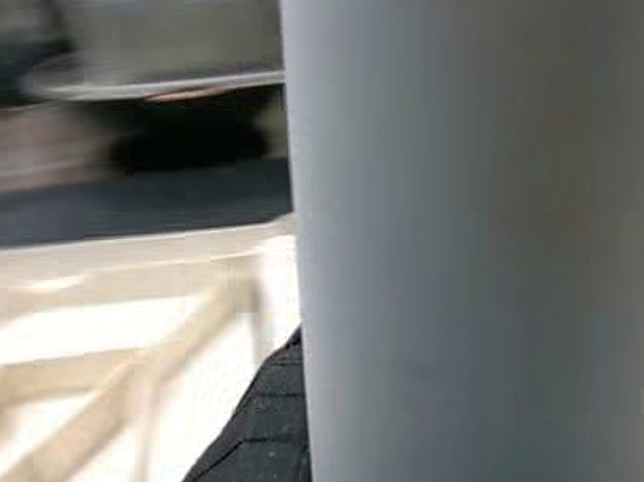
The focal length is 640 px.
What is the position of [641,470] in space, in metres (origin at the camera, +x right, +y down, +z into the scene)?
(0.028, 0.020, 0.051)

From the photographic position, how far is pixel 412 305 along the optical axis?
0.162 feet

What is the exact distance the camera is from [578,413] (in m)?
0.049

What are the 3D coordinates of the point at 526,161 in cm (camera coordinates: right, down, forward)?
(1.4, -0.6, 4.4)

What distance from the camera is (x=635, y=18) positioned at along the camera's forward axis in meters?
0.040

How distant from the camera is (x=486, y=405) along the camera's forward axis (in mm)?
48

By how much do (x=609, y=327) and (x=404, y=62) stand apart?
0.026 meters

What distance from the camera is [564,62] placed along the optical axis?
0.135ft

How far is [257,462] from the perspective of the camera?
64mm

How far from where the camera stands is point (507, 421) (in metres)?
0.048

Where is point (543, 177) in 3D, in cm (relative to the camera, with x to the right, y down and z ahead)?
(1.6, -0.4, 4.4)

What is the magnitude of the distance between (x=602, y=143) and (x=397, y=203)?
15mm

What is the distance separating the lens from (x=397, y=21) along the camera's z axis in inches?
1.70

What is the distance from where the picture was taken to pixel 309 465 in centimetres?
6.3
